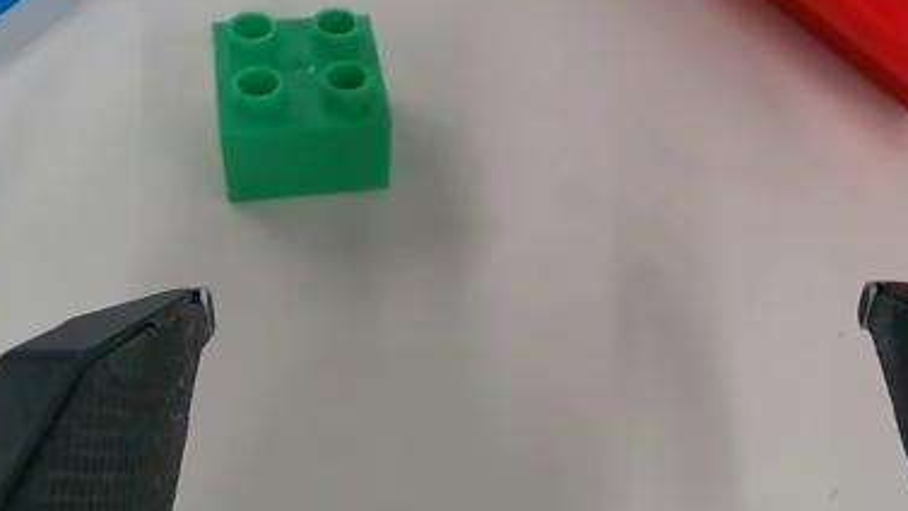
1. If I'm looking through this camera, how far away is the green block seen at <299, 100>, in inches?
7.0
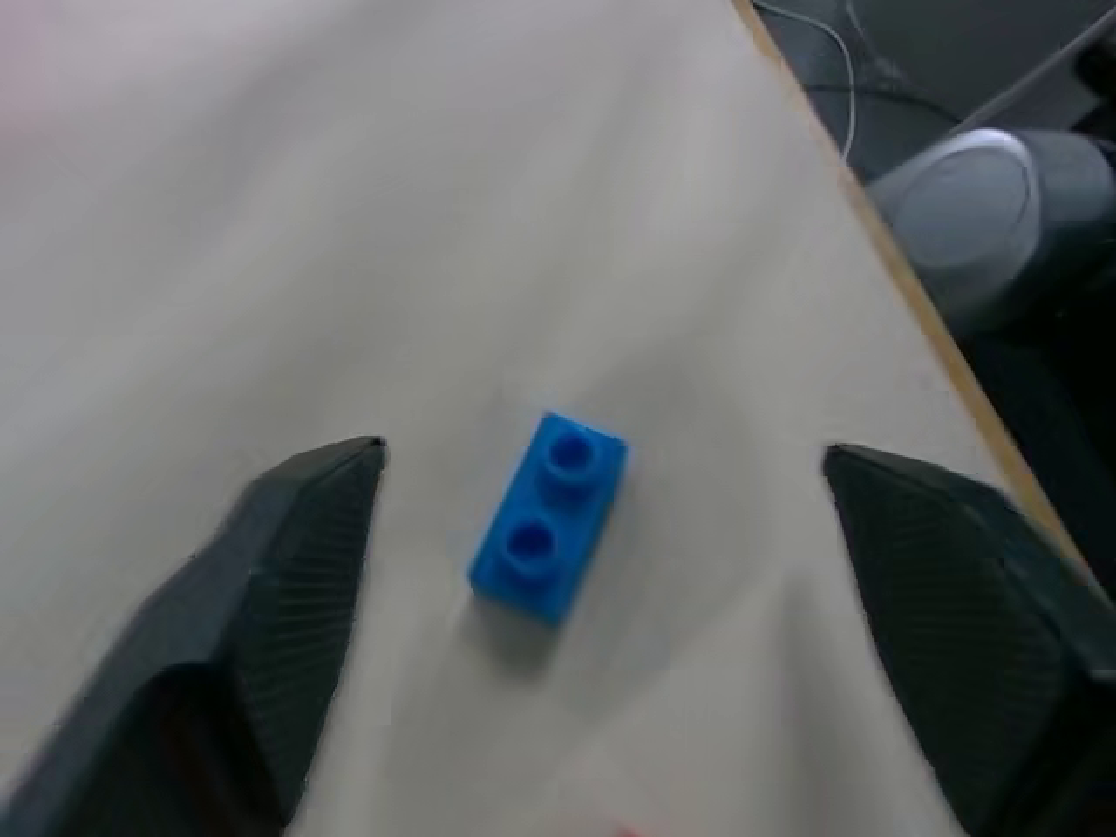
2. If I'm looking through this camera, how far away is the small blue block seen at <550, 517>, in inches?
4.5
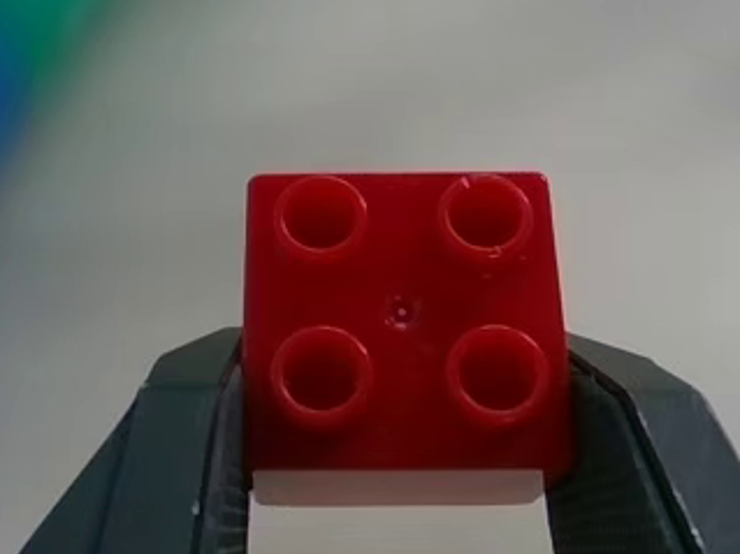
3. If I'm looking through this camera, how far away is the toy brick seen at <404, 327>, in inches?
3.6
